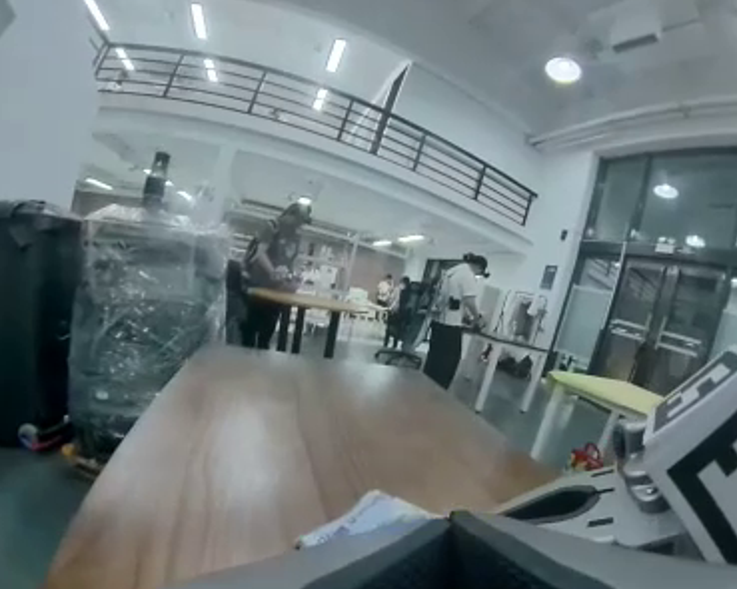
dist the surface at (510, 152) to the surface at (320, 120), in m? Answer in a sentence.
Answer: The distance of the surface at (510, 152) from the surface at (320, 120) is about 3.39 m.
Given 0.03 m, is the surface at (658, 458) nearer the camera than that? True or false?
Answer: false
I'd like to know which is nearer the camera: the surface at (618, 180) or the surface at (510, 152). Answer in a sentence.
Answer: In the comparison between the surface at (618, 180) and the surface at (510, 152), the closer to the camera is the surface at (618, 180).
